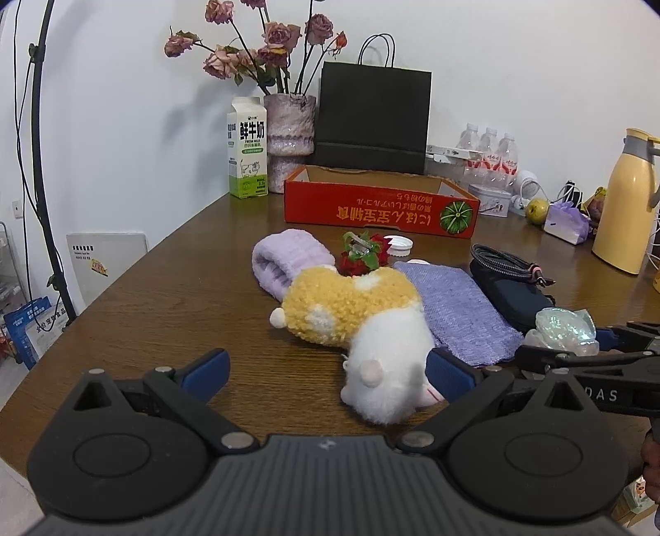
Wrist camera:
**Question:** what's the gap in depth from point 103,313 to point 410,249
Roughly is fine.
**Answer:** 6 inches

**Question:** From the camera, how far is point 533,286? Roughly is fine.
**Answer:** 11 inches

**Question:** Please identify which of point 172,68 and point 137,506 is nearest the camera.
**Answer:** point 137,506

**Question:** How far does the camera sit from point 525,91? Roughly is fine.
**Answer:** 25 inches

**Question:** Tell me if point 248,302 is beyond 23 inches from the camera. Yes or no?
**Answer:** no

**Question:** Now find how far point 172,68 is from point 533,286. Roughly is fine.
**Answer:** 38 inches

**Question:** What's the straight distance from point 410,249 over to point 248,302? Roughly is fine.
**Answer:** 9 inches

